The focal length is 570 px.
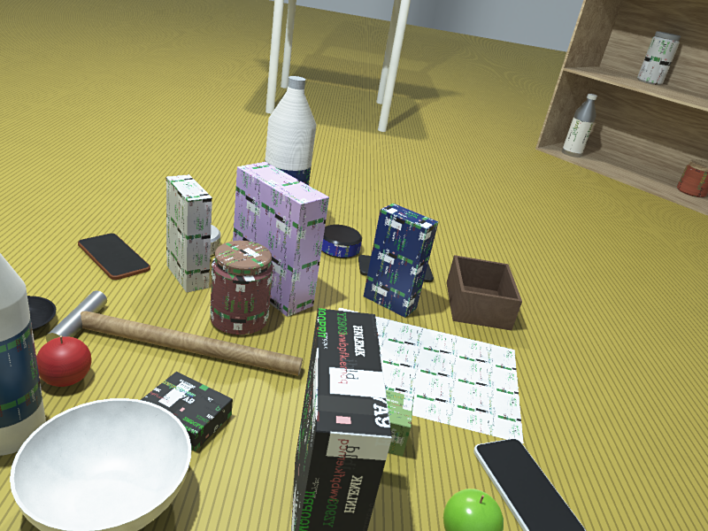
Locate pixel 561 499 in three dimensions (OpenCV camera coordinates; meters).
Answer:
(0.245, 0.276, 0.673)

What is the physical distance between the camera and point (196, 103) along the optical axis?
185.4 cm

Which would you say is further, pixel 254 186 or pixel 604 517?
pixel 254 186

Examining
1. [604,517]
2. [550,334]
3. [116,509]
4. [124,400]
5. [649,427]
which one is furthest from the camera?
[550,334]

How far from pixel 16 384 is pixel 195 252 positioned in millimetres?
360

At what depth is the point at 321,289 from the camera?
1003 millimetres

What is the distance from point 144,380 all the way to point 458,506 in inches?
16.68

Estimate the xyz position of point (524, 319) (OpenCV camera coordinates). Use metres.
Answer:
(0.305, 0.098, 1.022)

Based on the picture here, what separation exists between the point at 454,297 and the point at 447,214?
1.406ft

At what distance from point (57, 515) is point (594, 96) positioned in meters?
1.912

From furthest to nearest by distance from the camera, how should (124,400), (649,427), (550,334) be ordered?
(550,334), (649,427), (124,400)

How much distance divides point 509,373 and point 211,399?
1.481ft

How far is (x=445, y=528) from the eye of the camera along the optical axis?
23.57 inches

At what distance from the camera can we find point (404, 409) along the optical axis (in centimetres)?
70.2

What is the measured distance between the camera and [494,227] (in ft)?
4.476

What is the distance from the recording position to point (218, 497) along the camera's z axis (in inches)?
24.11

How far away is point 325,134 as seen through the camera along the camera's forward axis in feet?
5.878

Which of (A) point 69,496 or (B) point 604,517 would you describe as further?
(B) point 604,517

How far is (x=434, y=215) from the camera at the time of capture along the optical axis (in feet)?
4.489

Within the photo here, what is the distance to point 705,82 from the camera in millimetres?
1841

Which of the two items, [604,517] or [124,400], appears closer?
[124,400]

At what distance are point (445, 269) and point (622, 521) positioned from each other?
0.570 meters

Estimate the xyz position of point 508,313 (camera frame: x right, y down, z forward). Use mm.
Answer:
(262, 82, 969)
